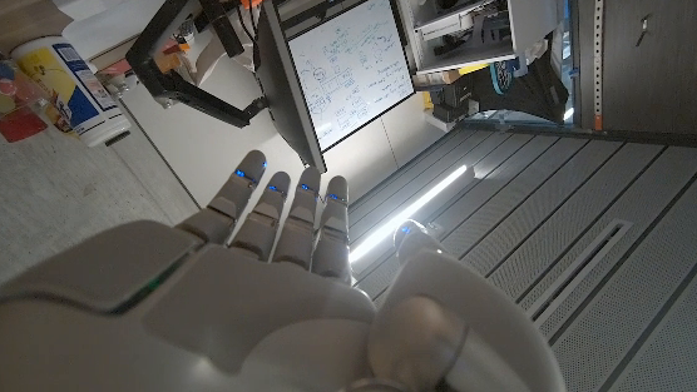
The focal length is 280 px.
Compute the depth of pixel (354, 56) in camera coordinates.
211 cm.
Estimate the true distance between pixel (581, 207) and pixel (460, 128).
154 cm.
From the camera, how far is pixel (493, 60)?
188 cm.
Depth reading at pixel (555, 221)?
169 cm.
is pixel (460, 128) further away than 710 cm from cam
No.
